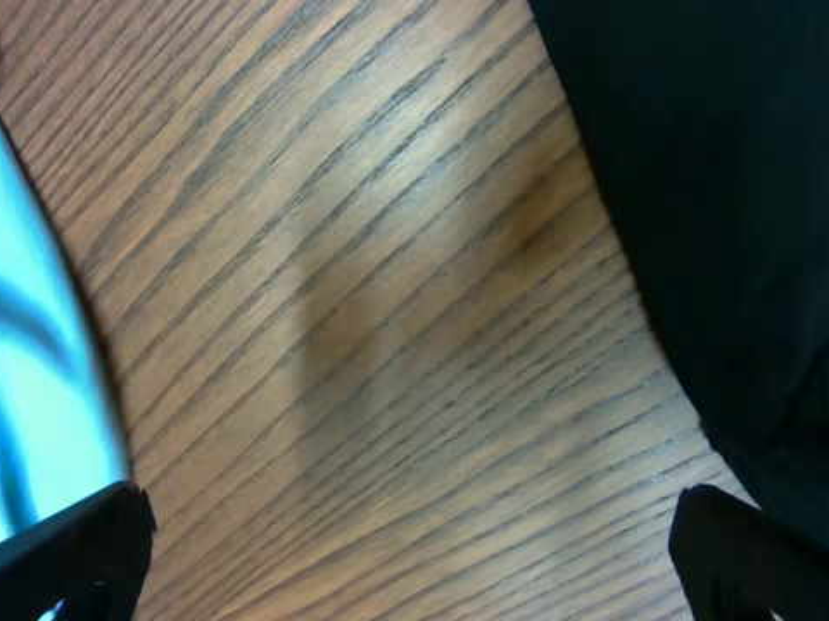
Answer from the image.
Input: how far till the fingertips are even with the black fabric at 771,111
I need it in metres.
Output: 0.064 metres.
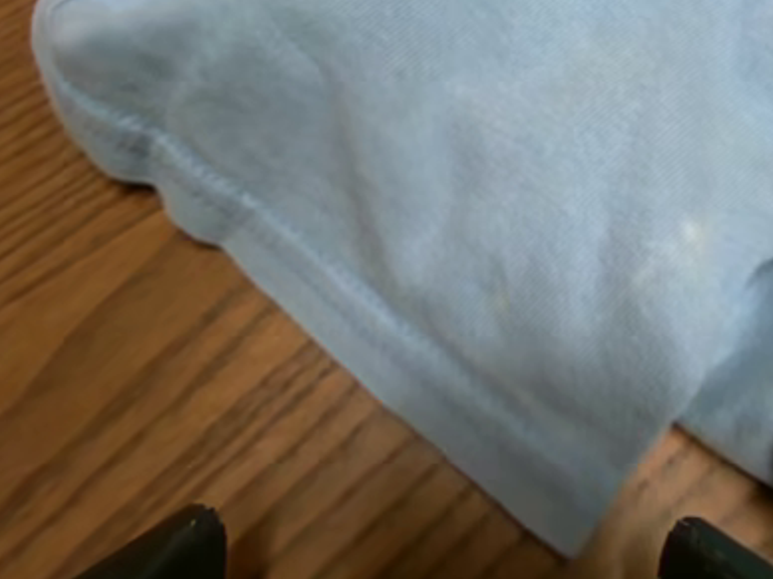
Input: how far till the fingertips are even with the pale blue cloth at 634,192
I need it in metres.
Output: 0.035 metres.
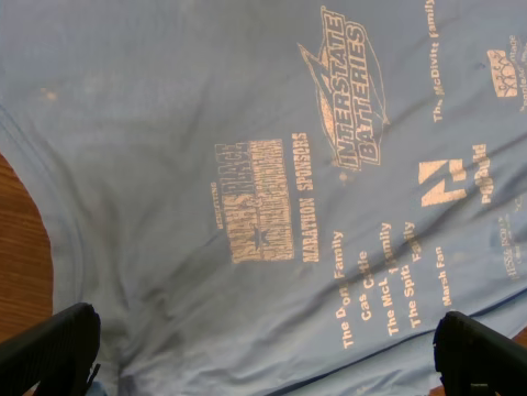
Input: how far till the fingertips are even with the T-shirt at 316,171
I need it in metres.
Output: 0.178 metres.
